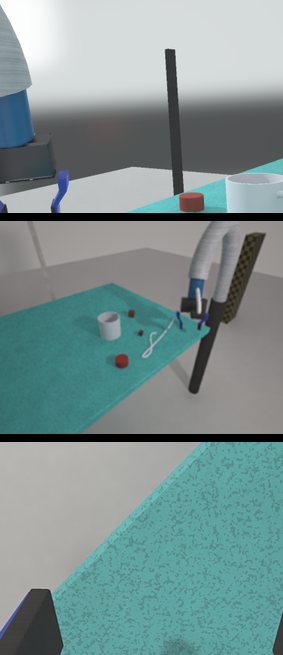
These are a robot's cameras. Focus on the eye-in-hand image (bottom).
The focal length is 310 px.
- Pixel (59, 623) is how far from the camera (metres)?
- 0.152m
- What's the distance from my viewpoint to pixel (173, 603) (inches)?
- 5.8in
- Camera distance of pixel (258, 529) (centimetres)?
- 13.5cm
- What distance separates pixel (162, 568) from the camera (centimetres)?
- 14.2cm
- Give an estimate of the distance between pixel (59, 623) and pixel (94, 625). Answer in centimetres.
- 1.7cm
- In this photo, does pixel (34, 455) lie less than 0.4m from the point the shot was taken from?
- No
